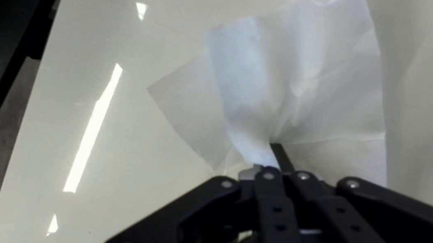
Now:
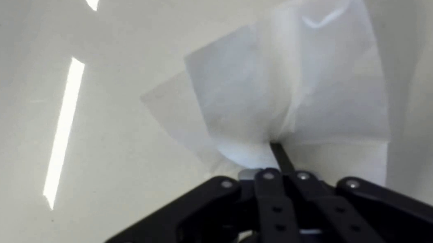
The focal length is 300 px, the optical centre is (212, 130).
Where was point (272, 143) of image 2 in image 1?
moved
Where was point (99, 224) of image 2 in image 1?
hidden
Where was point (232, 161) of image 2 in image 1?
hidden
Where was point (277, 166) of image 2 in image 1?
on the gripper
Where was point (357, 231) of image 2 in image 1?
on the gripper
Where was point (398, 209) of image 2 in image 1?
on the gripper
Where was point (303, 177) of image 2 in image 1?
on the gripper
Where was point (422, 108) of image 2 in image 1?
out of view
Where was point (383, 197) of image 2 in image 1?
on the gripper
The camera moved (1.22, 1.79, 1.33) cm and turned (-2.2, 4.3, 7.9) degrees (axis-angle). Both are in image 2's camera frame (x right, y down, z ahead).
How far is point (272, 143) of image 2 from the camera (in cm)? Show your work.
Match in image 1: it moved, so can't triangulate
Depth ~ 16.4 cm
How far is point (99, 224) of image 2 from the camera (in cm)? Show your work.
Match in image 1: hidden, so can't triangulate
Depth ~ 20.0 cm
